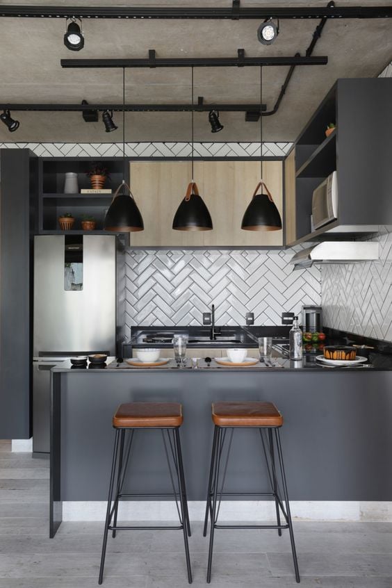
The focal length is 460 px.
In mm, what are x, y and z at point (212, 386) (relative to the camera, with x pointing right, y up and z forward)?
(100, -568, 2793)

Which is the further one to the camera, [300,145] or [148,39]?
[300,145]

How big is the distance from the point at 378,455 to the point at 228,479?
0.90 meters

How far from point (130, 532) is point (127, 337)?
2.34 meters

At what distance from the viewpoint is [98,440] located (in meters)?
2.77

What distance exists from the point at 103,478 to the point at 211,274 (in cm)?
255

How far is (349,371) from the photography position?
269 centimetres

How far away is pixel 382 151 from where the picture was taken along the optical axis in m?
2.62

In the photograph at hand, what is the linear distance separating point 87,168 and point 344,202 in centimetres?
288

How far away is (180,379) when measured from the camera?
2797 mm

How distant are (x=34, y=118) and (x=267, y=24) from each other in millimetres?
2577

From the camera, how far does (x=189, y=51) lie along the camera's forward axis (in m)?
3.11

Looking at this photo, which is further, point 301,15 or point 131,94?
point 131,94

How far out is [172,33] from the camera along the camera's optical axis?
288 cm

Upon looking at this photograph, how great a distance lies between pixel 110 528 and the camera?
7.26 ft

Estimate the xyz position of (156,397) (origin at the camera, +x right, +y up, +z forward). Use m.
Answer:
(-0.24, -0.63, 2.79)

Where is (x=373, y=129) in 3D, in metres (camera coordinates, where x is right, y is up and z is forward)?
(1.02, 0.94, 2.62)

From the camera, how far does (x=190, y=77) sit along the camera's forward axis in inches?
136

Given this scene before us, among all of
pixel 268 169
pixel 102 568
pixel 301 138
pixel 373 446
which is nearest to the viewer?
pixel 102 568

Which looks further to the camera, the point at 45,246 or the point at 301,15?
the point at 45,246

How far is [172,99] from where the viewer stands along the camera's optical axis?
384 cm

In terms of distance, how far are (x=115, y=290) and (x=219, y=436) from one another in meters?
2.04

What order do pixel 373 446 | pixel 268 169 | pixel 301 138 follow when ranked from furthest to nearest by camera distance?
pixel 268 169
pixel 301 138
pixel 373 446
